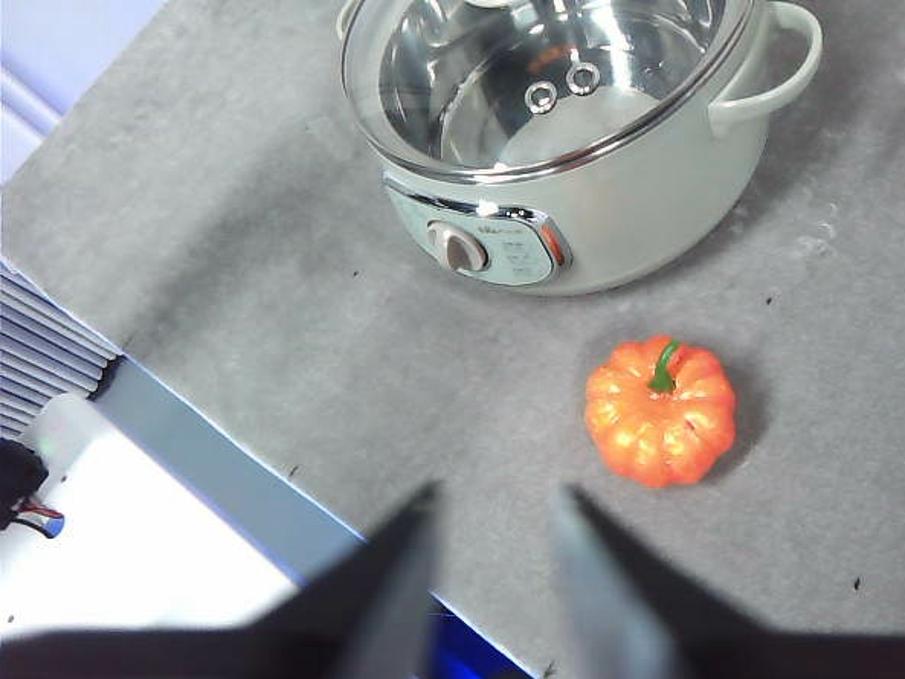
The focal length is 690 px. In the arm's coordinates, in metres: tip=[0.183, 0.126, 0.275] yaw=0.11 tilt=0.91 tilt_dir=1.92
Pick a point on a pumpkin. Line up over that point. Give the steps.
Pumpkin: at (660, 409)
Going straight down, the gripper lands at: (637, 653)
Error right in the picture ≈ 0.027 m
Error up in the picture ≈ 0.110 m
Picture right, in the arm's axes = (cos(yaw), sin(yaw)) = (cos(0.11), sin(0.11)) = (0.994, 0.110)
Picture up, in the arm's axes = (-sin(yaw), cos(yaw)) = (-0.110, 0.994)
Move = error right · picture right + error up · picture up = 0.027 · (0.994, 0.110) + 0.110 · (-0.110, 0.994) = (0.015, 0.112) m
New position = tip + move = (0.183, 0.126) + (0.015, 0.112) = (0.198, 0.238) m
Length of the move = √(0.015² + 0.112²) = 0.113 m
Lined up already (within 0.02 m)? 0.113 ≥ 0.02, so no
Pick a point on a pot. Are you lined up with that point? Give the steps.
Pot: at (641, 189)
Going straight down, the gripper lands at: (637, 653)
Error right in the picture ≈ 0.030 m
Error up in the picture ≈ 0.211 m
Picture right, in the arm's axes = (cos(yaw), sin(yaw)) = (cos(0.11), sin(0.11)) = (0.994, 0.110)
Picture up, in the arm's axes = (-sin(yaw), cos(yaw)) = (-0.110, 0.994)
Move = error right · picture right + error up · picture up = 0.030 · (0.994, 0.110) + 0.211 · (-0.110, 0.994) = (0.007, 0.213) m
New position = tip + move = (0.183, 0.126) + (0.007, 0.213) = (0.190, 0.339) m
Length of the move = √(0.007² + 0.213²) = 0.213 m
Lined up (within 0.02 m)? 0.213 ≥ 0.02, so no
